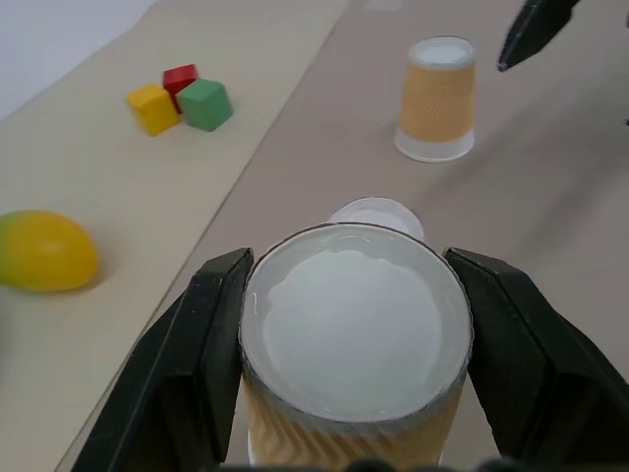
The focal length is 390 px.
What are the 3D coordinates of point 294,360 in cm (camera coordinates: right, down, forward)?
(-0.4, 2.4, 7.5)

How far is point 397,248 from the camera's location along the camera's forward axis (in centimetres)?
9.2

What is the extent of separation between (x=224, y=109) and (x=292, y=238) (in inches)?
15.17

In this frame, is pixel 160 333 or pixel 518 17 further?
pixel 518 17

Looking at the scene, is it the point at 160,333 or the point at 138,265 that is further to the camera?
the point at 138,265

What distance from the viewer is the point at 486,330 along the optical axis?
0.256 ft

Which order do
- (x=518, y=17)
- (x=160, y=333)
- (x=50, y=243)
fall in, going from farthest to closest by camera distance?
(x=50, y=243)
(x=518, y=17)
(x=160, y=333)

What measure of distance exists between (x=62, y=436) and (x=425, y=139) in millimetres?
341

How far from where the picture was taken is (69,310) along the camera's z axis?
0.982ft

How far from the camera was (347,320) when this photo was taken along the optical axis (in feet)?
0.268

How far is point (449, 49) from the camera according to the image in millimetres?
302

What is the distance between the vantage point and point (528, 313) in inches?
2.65

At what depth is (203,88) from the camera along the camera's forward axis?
42.2 cm

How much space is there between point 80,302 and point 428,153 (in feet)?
1.030

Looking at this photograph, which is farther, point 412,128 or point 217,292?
point 412,128

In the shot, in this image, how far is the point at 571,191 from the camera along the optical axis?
11.83 inches

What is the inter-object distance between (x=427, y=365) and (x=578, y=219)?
0.275m

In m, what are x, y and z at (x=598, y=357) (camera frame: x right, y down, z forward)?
(0.045, 0.019, 0.061)

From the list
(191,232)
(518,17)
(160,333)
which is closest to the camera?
(160,333)

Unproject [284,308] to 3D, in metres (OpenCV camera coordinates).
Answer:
(-0.006, 0.015, 0.083)

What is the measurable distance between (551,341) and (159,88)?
473 mm

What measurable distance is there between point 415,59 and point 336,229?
0.259 meters

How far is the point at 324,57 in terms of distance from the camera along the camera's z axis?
0.520 metres
